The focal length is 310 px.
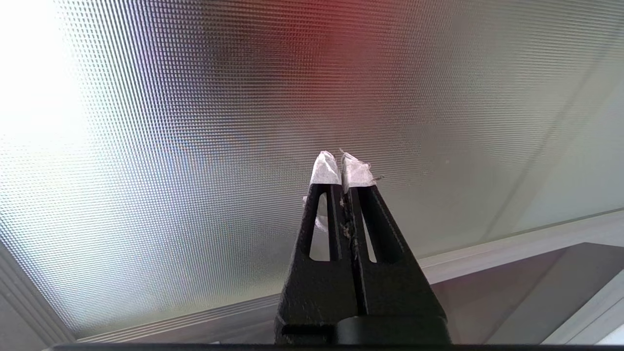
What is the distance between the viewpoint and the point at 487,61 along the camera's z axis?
26.3 cm

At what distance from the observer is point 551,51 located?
26.9cm

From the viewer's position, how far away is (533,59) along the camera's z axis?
27.0cm

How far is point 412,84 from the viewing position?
0.850 feet

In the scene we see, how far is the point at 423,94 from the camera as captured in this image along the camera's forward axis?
26.8 cm

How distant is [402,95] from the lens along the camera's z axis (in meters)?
0.264

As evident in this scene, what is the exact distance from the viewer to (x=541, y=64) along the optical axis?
0.898ft

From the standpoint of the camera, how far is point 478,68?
0.265 meters

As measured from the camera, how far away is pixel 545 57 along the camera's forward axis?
10.65 inches
